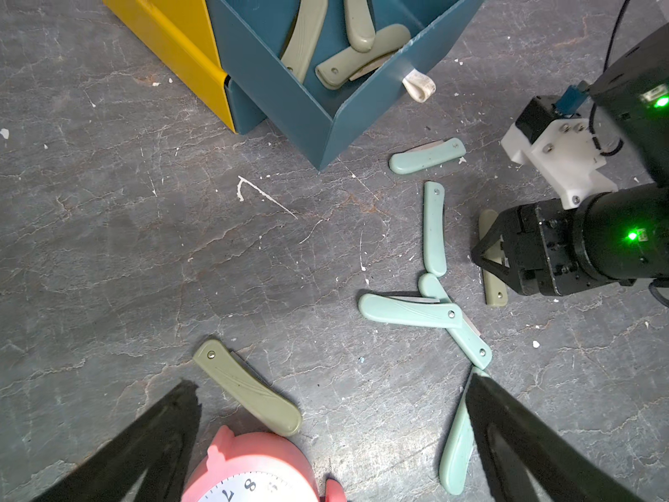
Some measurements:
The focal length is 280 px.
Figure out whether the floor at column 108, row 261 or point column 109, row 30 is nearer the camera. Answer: the floor at column 108, row 261
